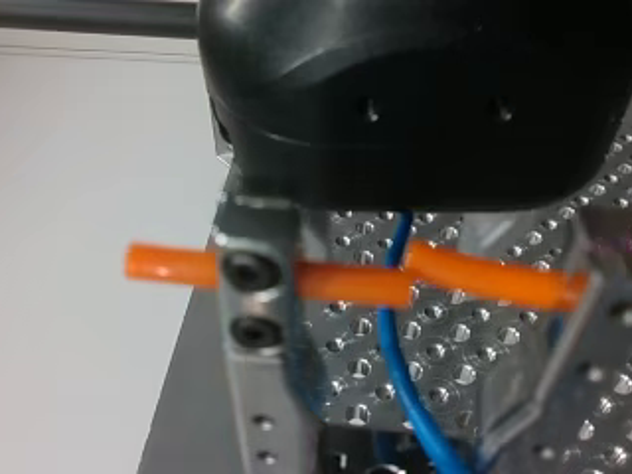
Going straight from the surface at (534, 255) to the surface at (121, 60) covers 12.6 in.
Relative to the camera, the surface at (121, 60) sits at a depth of 17.3 in.
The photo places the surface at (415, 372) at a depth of 9.0 in.
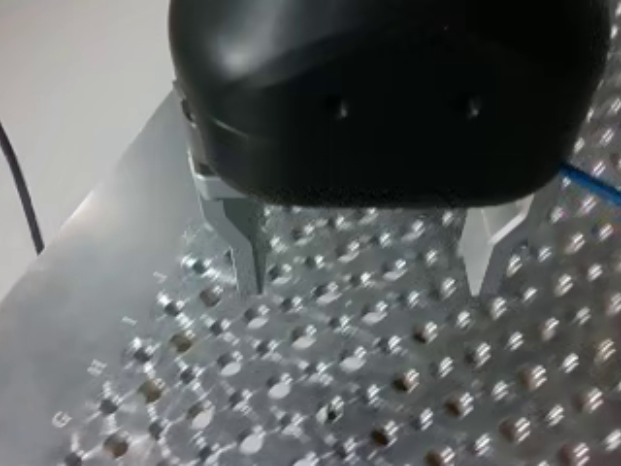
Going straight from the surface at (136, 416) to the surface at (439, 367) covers 4.2 in.
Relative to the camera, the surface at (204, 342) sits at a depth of 8.6 in.
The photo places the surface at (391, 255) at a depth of 9.3 in.
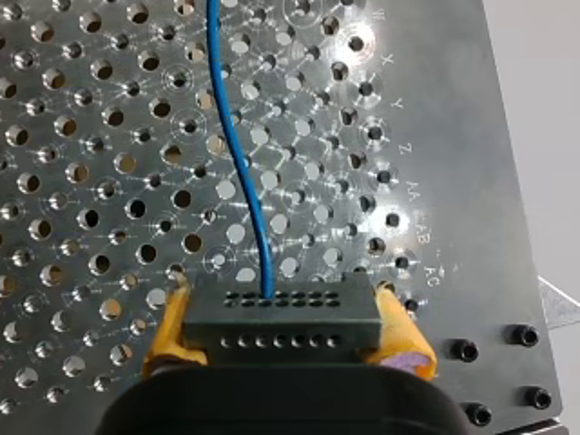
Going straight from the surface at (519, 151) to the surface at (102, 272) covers 8.0 in.
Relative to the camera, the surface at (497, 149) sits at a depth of 10.0 in.
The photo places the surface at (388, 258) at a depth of 9.8 in.
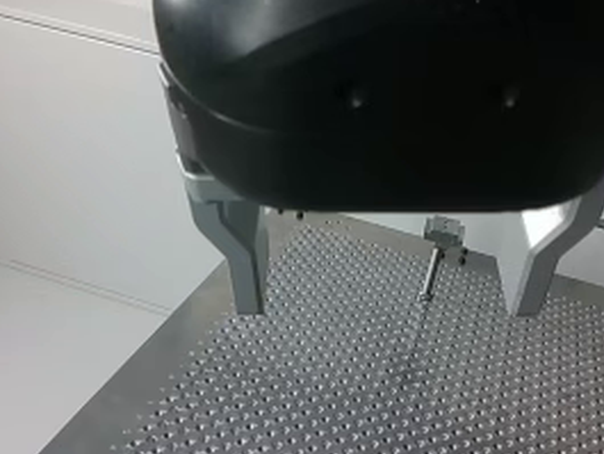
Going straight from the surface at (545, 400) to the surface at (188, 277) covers 47.5 in.
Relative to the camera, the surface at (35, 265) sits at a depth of 75.7 in.
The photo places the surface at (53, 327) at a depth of 70.0 in.
